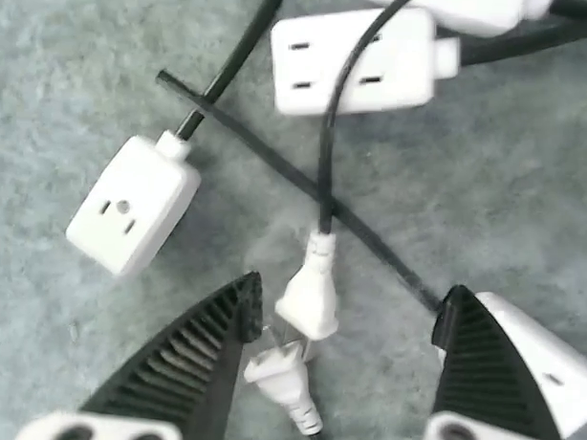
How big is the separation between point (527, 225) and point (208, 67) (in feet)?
0.422

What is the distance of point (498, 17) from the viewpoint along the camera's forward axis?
12.6 cm

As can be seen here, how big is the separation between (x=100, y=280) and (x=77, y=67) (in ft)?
0.301

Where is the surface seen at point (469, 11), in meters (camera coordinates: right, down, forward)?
(0.051, -0.061, 0.125)

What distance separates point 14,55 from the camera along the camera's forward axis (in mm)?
187

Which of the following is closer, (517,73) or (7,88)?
(517,73)

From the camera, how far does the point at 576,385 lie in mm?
134

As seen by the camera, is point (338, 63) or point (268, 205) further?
point (268, 205)

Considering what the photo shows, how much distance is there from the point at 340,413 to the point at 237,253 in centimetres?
7.8

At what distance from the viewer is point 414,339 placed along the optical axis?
6.47 inches

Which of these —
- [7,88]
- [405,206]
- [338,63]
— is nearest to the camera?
[338,63]

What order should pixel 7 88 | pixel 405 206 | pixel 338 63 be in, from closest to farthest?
pixel 338 63, pixel 405 206, pixel 7 88

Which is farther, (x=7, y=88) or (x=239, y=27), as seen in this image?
(x=7, y=88)

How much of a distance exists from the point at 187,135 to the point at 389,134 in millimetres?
77

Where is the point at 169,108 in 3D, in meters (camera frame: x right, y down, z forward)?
(-0.049, -0.044, 0.173)

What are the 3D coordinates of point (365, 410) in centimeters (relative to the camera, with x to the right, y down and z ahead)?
(2.9, 7.7, 17.5)

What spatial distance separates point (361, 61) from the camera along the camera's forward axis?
13.4cm

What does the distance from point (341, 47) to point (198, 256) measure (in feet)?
0.328

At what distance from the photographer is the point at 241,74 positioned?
163mm

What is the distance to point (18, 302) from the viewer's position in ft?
0.691

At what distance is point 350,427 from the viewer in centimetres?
17.7

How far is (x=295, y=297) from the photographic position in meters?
0.160

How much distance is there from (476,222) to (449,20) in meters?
0.067
